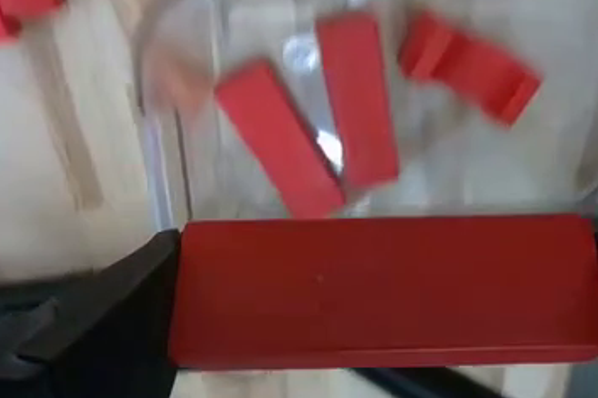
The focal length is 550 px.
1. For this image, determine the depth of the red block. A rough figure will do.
Depth: 9 centimeters.
